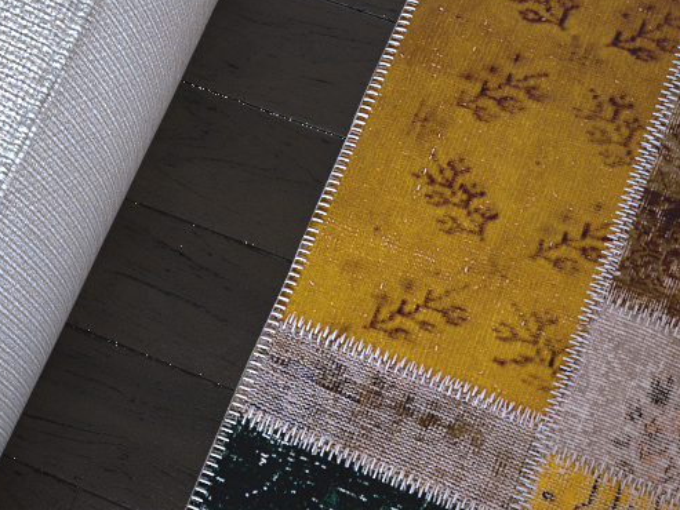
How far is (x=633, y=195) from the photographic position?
4.26 feet

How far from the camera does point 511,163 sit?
4.29ft

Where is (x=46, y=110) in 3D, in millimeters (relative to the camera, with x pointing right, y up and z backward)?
(-236, 116, -972)

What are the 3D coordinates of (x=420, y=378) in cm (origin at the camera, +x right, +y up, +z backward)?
(8, -12, -123)

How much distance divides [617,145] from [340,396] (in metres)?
0.40

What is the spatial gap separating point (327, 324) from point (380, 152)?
0.65ft

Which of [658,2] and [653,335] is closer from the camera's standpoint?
[653,335]

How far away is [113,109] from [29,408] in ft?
1.11

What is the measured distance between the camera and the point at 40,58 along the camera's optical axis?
959mm

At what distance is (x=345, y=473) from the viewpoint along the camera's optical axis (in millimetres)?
1192

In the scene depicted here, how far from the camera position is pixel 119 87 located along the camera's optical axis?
1.07 meters

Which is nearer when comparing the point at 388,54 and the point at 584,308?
the point at 584,308

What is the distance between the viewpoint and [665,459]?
1.21m

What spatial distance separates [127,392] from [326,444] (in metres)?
0.21

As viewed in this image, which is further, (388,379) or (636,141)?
(636,141)

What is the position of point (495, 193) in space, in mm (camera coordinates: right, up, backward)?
(160, 63, -1298)

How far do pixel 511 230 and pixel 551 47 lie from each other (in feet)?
0.71

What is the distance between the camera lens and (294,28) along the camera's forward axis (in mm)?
1369

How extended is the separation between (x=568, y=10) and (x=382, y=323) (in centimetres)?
41

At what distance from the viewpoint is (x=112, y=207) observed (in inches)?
45.7

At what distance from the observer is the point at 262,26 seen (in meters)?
1.37
